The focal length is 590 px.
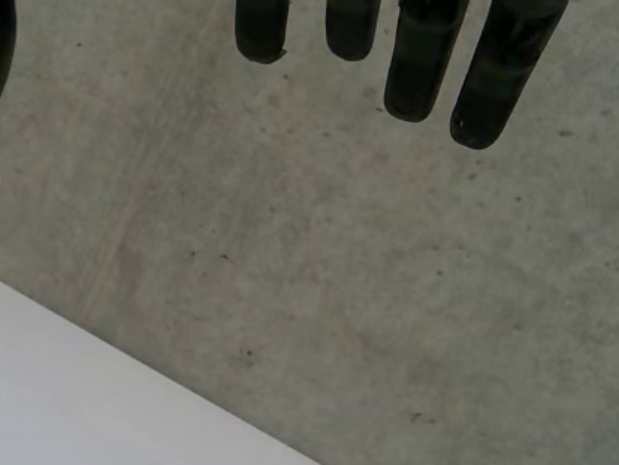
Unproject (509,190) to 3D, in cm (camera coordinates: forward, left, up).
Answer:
(64.3, -20.5, 4.2)

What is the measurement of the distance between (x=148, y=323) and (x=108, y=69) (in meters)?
0.311

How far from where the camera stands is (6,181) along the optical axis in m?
0.718

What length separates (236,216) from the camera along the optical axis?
26.93 inches

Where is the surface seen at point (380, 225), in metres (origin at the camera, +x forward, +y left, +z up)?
(0.663, -0.076, 0.007)

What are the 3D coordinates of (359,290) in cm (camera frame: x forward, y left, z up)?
(67.1, -5.5, -6.6)

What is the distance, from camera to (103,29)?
2.257 feet

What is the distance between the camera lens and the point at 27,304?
2.302ft

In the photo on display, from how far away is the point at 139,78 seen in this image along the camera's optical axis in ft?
2.254

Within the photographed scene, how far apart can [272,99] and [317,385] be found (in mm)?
331

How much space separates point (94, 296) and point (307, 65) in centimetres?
37.8

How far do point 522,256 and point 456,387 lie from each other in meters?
0.159

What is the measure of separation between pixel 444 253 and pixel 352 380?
17.7 cm

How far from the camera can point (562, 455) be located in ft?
2.146

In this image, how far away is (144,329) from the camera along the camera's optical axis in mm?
709

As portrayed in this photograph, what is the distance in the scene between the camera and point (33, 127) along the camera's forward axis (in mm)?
708

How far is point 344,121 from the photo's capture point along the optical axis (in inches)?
26.02

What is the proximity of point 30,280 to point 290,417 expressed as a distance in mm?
375
